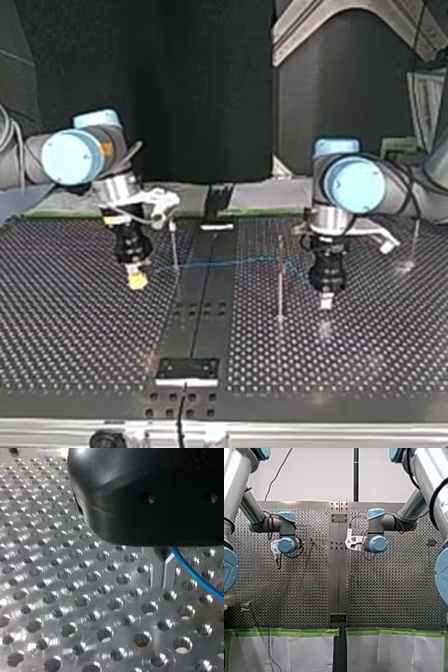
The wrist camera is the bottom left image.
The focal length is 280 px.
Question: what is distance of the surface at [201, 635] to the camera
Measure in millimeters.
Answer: 138 millimeters.

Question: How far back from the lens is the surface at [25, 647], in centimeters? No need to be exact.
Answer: 15 centimeters.

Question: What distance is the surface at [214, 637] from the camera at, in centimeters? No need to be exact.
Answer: 14 centimeters.

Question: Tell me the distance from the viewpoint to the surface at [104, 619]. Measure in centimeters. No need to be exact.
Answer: 16 centimeters.

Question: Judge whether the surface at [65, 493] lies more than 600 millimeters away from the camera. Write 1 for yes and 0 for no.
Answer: 0

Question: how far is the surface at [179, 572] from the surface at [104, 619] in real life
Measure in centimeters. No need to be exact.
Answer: 5 centimeters.

